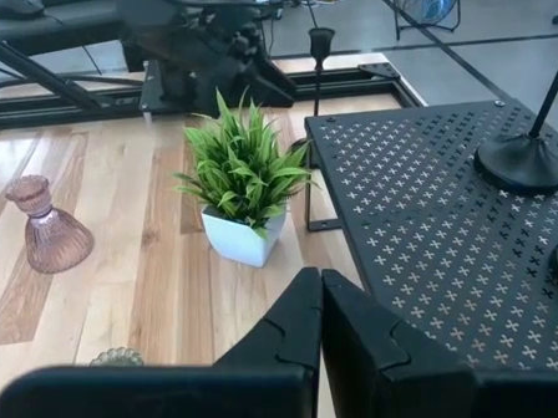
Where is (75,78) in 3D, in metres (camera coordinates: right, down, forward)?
(-0.357, -0.228, 0.711)

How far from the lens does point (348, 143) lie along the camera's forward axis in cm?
34.0

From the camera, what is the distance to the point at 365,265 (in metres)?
0.244

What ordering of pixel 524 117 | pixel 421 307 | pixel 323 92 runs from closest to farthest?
1. pixel 421 307
2. pixel 524 117
3. pixel 323 92

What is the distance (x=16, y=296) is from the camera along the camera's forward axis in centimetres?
39.0

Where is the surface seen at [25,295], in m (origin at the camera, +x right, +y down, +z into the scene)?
(-0.246, 0.084, 0.391)

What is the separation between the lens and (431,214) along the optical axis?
27.7 centimetres

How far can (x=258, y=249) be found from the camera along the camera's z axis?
0.383 metres

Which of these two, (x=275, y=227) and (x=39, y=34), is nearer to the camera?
(x=275, y=227)

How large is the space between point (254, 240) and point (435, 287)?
0.596ft

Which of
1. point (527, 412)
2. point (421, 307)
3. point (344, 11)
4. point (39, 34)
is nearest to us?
point (527, 412)

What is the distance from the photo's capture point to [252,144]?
0.343m

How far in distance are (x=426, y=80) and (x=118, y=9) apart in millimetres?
2185

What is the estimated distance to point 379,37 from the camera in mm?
2759

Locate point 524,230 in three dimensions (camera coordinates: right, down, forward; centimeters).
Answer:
(16.2, 1.4, 26.4)

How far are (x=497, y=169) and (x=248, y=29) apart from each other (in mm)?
323

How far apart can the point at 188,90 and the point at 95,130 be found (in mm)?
153

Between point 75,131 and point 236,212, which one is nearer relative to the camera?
point 236,212

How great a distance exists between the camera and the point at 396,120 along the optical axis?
36.5 cm

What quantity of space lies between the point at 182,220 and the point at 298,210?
0.134 m

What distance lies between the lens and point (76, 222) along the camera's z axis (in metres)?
0.431

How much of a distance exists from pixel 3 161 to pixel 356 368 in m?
0.634
